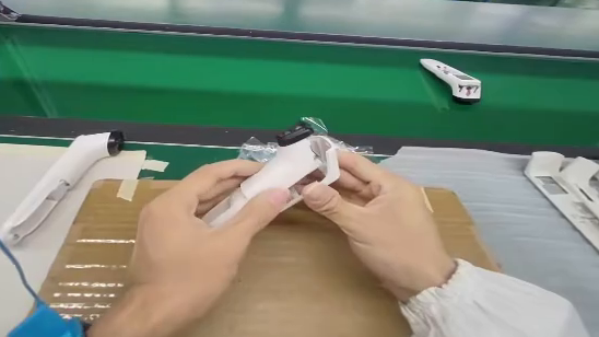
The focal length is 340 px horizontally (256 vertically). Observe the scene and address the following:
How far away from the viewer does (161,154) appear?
0.37 m

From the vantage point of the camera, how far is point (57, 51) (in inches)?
25.04

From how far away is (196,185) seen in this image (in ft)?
0.80

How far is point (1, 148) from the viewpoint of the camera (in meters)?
0.33

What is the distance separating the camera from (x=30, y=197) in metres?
0.28

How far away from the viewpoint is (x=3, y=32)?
1.840 feet

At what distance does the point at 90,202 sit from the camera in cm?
31.7

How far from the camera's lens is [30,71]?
0.68 meters

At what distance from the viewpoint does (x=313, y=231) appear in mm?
336
